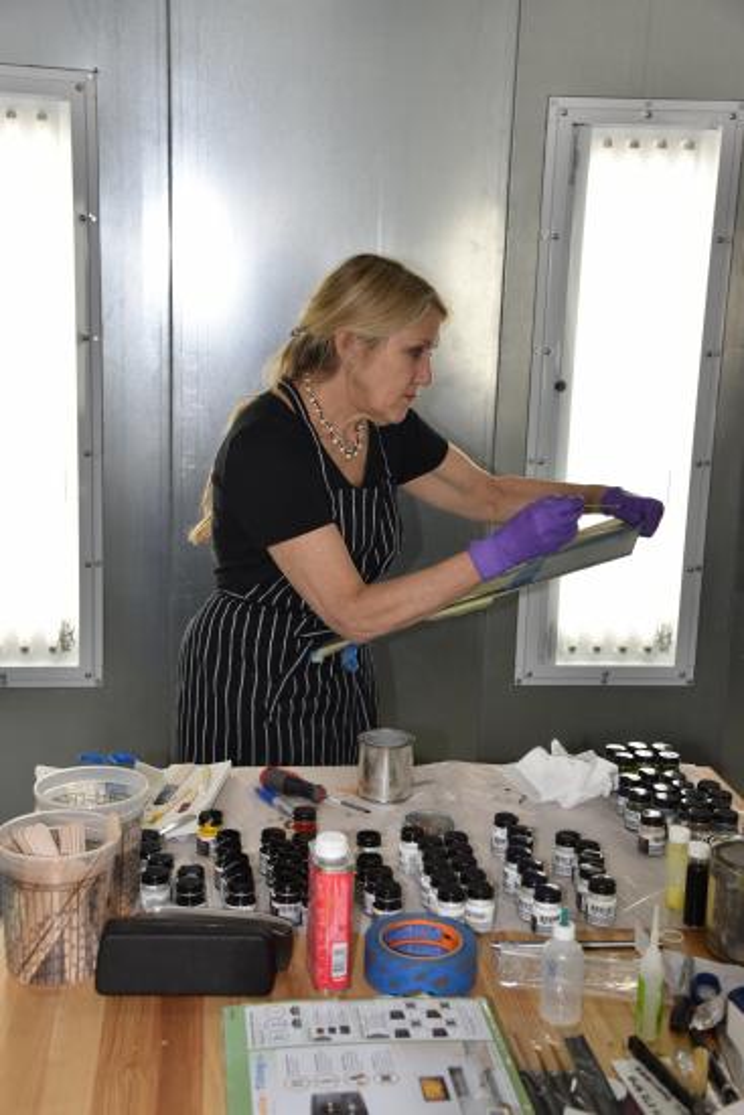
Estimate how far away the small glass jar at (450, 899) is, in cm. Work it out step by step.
Edge pixels: (454, 883), (454, 919)
Real span ≈ 4.8 cm
Span in the image = 919 − 883 = 36 px
Focal length ≈ 1100 px
Depth = focal length × real span / span in the image = 1100 × 4.8 / 36 = 146.7 cm
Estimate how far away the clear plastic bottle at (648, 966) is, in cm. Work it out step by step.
Edge pixels: (655, 905), (647, 1043)
Real span ≈ 15.9 cm
Span in the image = √((655 − 647)² + (1043 − 905)²) = 138 px
Depth = focal length × real span / span in the image = 1100 × 15.9 / 138 = 126.7 cm
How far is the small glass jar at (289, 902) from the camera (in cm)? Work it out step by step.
Edge pixels: (286, 876), (286, 922)
Real span ≈ 6.2 cm
Span in the image = 922 − 876 = 46 px
Depth = focal length × real span / span in the image = 1100 × 6.2 / 46 = 148.3 cm
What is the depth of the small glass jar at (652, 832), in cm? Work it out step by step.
Edge pixels: (652, 808), (652, 856)
Real span ≈ 7.6 cm
Span in the image = 856 − 808 = 48 px
Depth = focal length × real span / span in the image = 1100 × 7.6 / 48 = 174.2 cm
